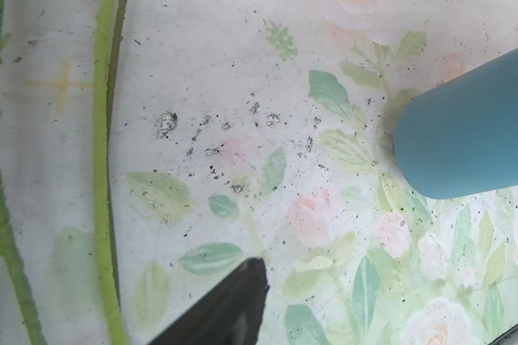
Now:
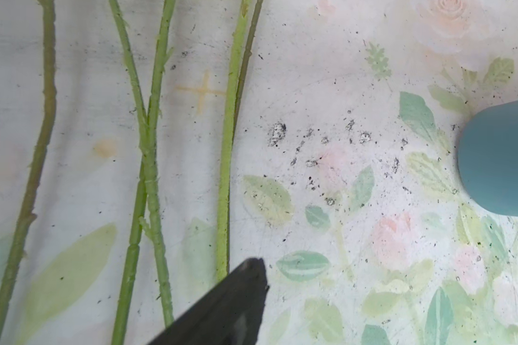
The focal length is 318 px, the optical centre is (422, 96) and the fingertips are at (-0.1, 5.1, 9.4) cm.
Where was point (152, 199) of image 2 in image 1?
out of view
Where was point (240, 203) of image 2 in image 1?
[126, 203]
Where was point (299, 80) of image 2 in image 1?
[189, 65]
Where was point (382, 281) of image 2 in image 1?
[302, 260]
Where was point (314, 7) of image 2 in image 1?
out of view
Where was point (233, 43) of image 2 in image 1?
[98, 27]
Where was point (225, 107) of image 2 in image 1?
[94, 99]
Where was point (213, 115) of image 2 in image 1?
[80, 110]
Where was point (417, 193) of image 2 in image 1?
[335, 169]
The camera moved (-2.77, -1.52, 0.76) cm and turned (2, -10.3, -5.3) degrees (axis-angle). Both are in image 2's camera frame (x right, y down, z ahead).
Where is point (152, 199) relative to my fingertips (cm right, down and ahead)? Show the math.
In image 1: out of view, so can't triangulate
Estimated depth ≈ 18.7 cm
Right of the camera ≈ -15.9 cm
Down from the camera ≈ 5.7 cm
Offset = (right, down, depth) - fingertips = (-15.9, 5.7, 18.7) - (-0.1, 5.1, 9.4) = (-15.8, 0.6, 9.3) cm
Between the fingers? no
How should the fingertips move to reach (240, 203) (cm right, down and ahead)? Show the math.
In image 1: (126, 203)
Lens distortion: small
Without the rotation = (126, 203) rotated by (-2, 10.3, 5.3) degrees = (208, 178)
Parallax in x = 208 - 240 = -32 px
Pixels from centre = 208 - 422 = -214 px
Depth = (focal length * move right - pixels from centre * move ahead) / parallax = (318 * (-2.77) - (-214) * 0.76) / (-32) = (-880.86 - (-162.64)) / (-32) = -718.22 / (-32) = 22.4 cm
Right of the camera ≈ -12.8 cm
Down from the camera ≈ 7.1 cm
Offset = (right, down, depth) - fingertips = (-12.8, 7.1, 22.4) - (-0.1, 5.1, 9.4) = (-12.7, 2.0, 13.0) cm
Between the fingers? no
